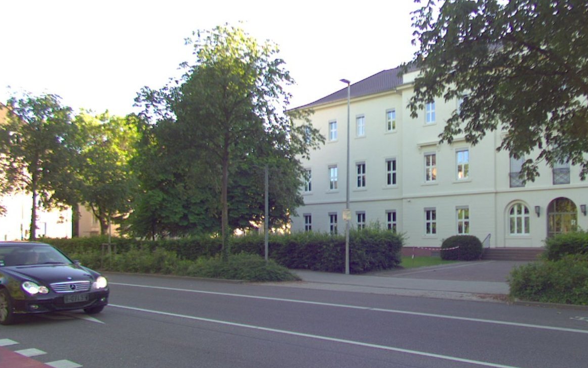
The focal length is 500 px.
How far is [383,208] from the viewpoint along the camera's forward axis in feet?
132

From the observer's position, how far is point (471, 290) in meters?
15.4

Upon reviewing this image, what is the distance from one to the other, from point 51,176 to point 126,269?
30.4 ft

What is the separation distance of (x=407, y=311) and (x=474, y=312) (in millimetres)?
1376

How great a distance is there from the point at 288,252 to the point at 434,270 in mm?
7496

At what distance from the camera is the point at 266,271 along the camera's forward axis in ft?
61.4

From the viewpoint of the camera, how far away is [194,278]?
2013 cm

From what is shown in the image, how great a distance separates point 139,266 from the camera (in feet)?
75.0

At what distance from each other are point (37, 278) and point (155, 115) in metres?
13.6

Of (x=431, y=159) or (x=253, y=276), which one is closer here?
(x=253, y=276)

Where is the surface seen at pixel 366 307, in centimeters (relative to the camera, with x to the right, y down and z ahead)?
(163, 270, 1107)

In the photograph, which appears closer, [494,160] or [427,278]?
[427,278]

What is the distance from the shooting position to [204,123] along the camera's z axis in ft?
71.6

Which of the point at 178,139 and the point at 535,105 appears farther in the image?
the point at 178,139

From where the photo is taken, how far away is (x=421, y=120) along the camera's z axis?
38.1 m

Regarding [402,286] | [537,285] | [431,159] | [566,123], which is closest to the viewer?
[537,285]

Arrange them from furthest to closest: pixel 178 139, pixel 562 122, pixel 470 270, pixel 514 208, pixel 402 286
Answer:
pixel 514 208
pixel 470 270
pixel 178 139
pixel 402 286
pixel 562 122

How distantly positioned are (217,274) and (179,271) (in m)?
2.49

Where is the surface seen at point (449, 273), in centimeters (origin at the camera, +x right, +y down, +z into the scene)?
(723, 402, 2270)

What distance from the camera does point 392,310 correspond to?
1031 cm

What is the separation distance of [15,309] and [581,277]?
1183 cm

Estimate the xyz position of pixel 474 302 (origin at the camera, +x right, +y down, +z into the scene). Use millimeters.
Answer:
(4548, 2881, 12142)

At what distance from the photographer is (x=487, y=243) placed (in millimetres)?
33406
